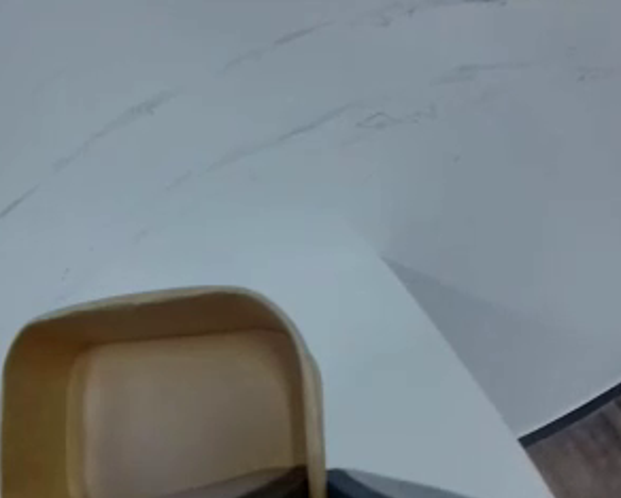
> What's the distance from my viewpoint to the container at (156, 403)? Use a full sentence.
From where the picture was taken, the container at (156, 403) is about 0.129 metres away.
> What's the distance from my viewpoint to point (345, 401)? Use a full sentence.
From where the picture was taken, point (345, 401) is about 0.263 metres away.
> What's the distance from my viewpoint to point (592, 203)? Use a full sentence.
From where the picture was taken, point (592, 203) is about 0.514 metres away.
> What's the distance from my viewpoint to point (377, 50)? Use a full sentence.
From where the picture was taken, point (377, 50) is about 0.405 metres away.
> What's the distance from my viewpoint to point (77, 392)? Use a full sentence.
From where the picture was taken, point (77, 392) is about 0.129 metres away.
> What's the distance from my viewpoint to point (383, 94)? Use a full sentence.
From where the picture was taken, point (383, 94) is about 0.425 metres away.
